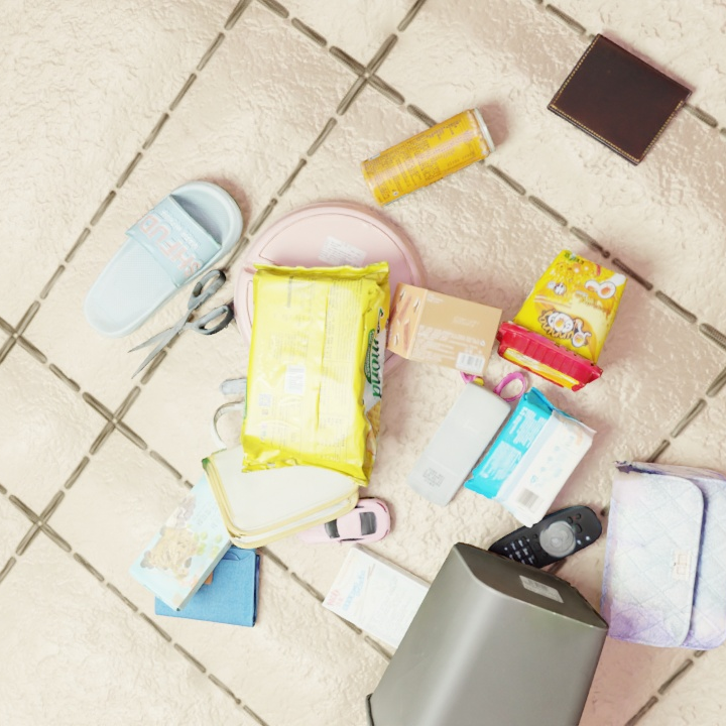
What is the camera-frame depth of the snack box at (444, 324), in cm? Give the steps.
Opposite edges: (390, 316), (493, 344)
Physical span across the view ≈ 11.8 cm
Span in pixels = √((493 − 390)² + (344 − 316)²) = 107 px
Focal length ≈ 930 px
Distance from the camera = focal length × physical span ÷ span in pixels = 930 × 11.8 ÷ 107 = 102.6 cm
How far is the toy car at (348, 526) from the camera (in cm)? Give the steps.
Opposite edges: (297, 534), (388, 533)
Physical span across the view ≈ 10.9 cm
Span in pixels = √((388 − 297)² + (534 − 533)²) = 91 px
Distance from the camera = focal length × physical span ÷ span in pixels = 930 × 10.9 ÷ 91 = 111.4 cm
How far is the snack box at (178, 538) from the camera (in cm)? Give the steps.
Opposite edges: (210, 485), (136, 581)
Physical span across the view ≈ 14.4 cm
Span in pixels = √((210 − 136)² + (581 − 485)²) = 121 px
Distance from the camera = focal length × physical span ÷ span in pixels = 930 × 14.4 ÷ 121 = 110.7 cm
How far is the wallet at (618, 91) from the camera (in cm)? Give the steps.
Opposite edges: (571, 69), (664, 129)
Physical span across the view ≈ 12.2 cm
Span in pixels = √((664 − 571)² + (129 − 69)²) = 111 px
Distance from the camera = focal length × physical span ÷ span in pixels = 930 × 12.2 ÷ 111 = 102.2 cm
